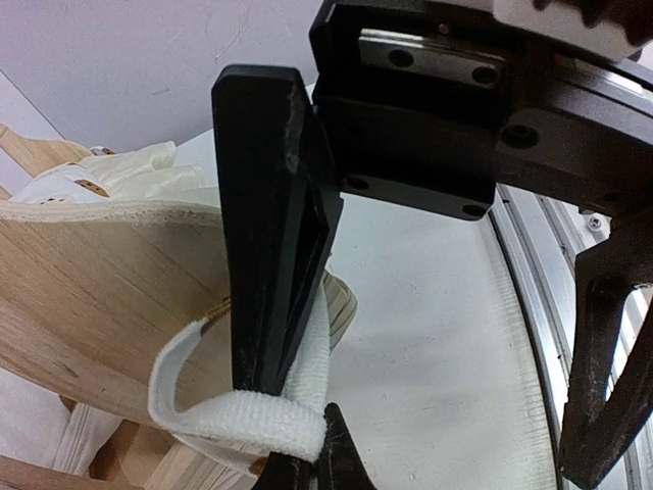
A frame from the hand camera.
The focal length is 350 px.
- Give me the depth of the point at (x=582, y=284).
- Estimated at 3.6 in.
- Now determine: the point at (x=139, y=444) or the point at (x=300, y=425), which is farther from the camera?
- The point at (x=139, y=444), by depth.
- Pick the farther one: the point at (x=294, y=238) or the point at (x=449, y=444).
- That would be the point at (x=449, y=444).
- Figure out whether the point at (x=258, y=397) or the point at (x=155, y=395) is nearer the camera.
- The point at (x=258, y=397), I think.
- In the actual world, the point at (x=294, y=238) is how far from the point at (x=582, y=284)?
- Somewhere around 3.7 in.
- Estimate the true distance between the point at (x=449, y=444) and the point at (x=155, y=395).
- It's about 7.3 in.
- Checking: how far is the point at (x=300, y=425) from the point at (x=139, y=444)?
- Estimated: 6.7 in.
